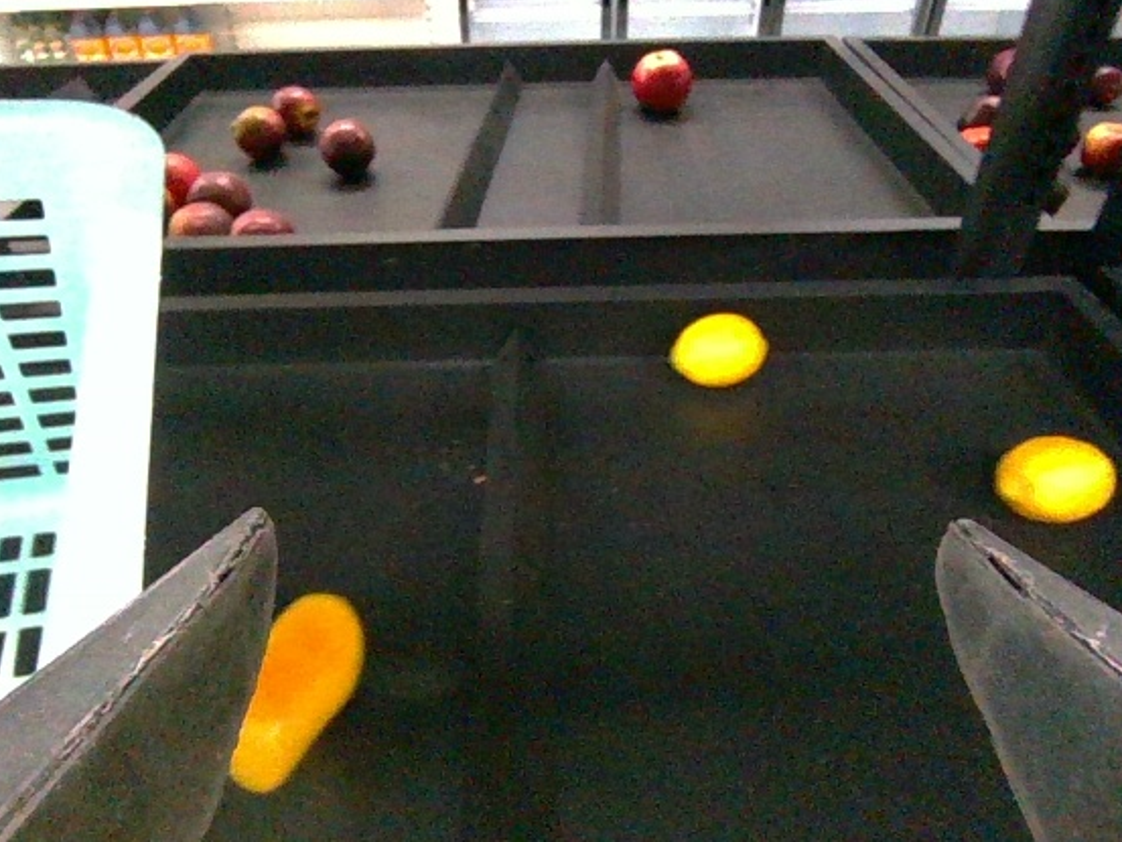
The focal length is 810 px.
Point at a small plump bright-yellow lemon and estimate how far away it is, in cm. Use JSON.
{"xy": [721, 349], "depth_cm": 75.7}
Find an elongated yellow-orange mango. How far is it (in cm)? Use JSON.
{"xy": [299, 690], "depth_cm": 44.3}
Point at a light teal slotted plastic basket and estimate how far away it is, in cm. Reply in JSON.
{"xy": [13, 378], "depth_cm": 34.5}
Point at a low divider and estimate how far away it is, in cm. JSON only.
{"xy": [504, 457], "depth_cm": 68.6}
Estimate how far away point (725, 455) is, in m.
0.704
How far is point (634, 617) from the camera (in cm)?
57.3
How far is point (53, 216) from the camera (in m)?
0.295
